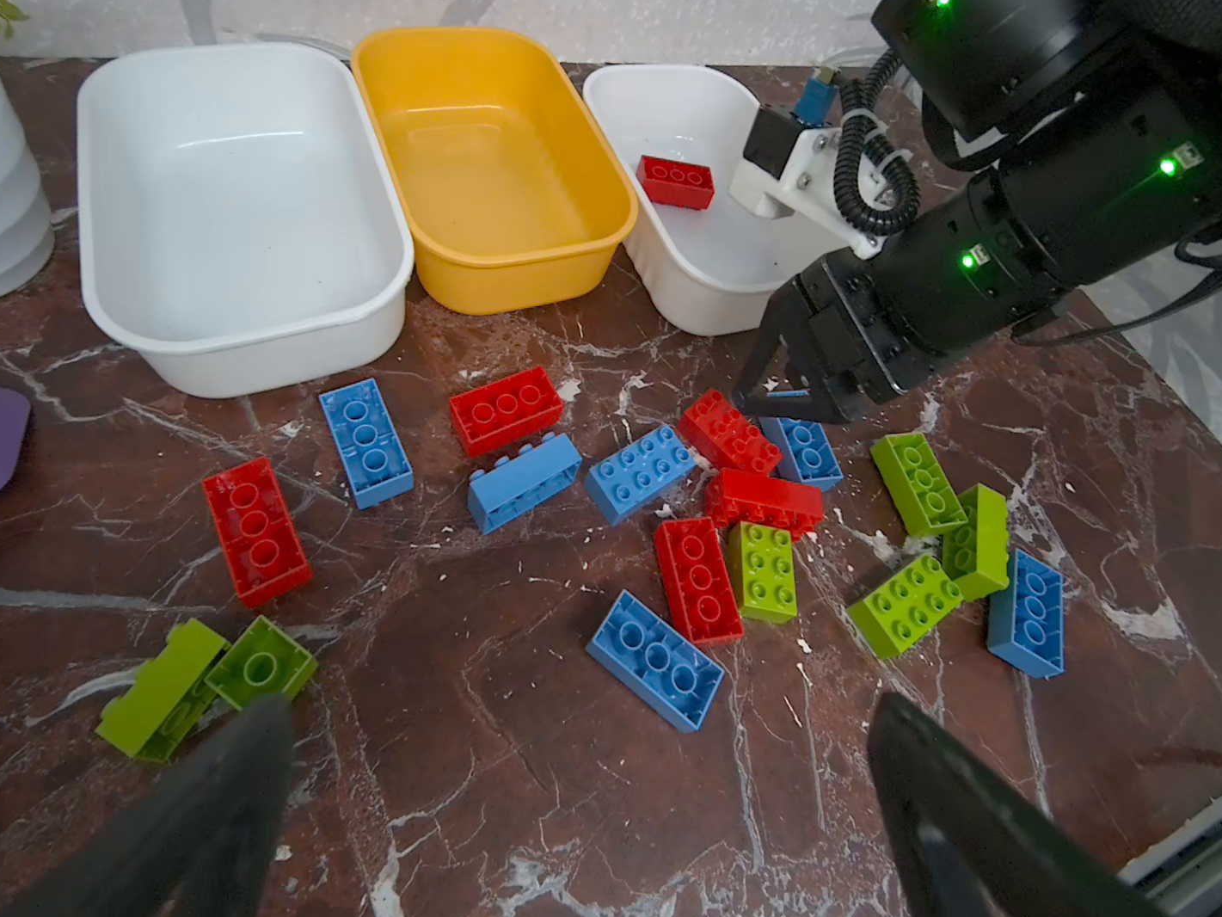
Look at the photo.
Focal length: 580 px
To slide the blue brick at (641,649) toward the red lego at (267,563), which way should I push it, right or left, from the camera's view?
Left.
A vertical partition drawn in the image halfway between the blue brick at (641,649) and the red lego at (267,563) splits the picture in two. Which part holds the blue brick at (641,649): right or left?
Right.
